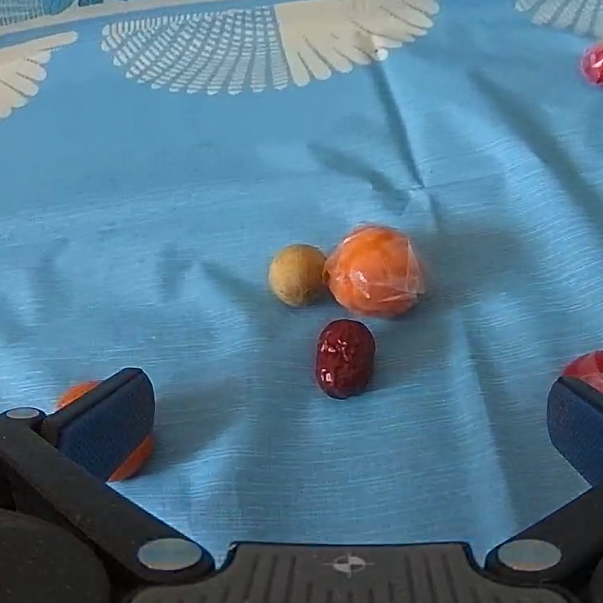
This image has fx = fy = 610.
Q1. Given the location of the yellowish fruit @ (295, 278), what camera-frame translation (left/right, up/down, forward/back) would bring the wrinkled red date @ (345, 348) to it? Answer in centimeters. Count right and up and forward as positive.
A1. (-2.0, +2.3, +2.8)

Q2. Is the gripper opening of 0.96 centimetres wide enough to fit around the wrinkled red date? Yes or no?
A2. No.

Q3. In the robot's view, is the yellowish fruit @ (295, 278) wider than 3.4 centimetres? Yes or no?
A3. No.

